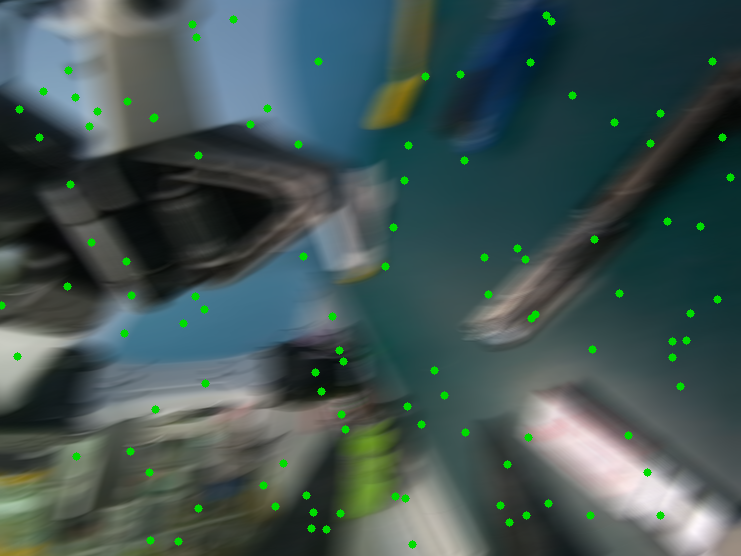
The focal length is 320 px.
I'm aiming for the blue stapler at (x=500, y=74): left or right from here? right
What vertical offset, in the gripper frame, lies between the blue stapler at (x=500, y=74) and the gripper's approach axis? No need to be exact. 9 centimetres up
